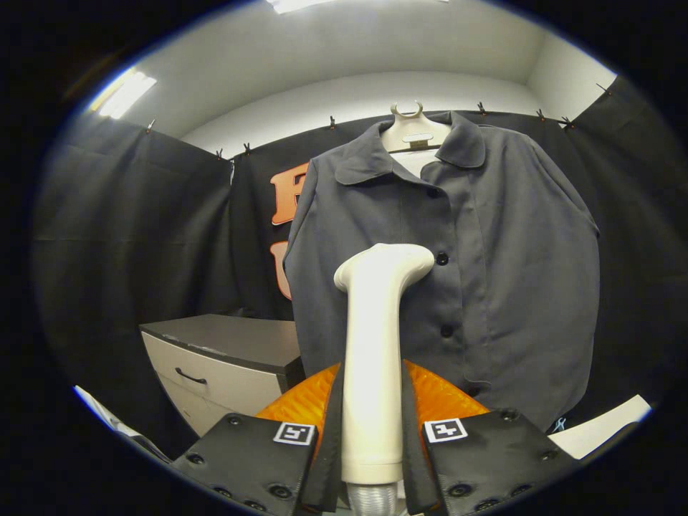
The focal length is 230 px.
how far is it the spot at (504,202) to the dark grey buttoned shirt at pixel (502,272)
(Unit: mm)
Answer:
104
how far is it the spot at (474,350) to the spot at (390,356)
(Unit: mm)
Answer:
167
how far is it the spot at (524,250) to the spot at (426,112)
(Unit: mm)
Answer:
1113
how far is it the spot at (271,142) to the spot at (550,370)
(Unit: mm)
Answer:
1577
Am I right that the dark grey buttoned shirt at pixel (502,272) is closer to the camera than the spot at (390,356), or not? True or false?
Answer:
False
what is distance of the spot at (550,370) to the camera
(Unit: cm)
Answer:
16.4
